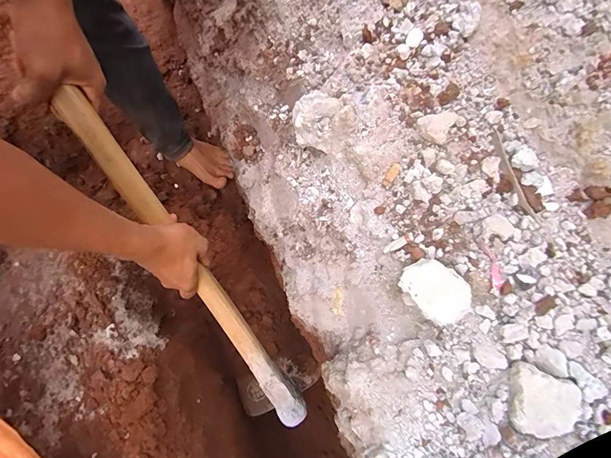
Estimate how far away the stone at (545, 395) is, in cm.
29.1
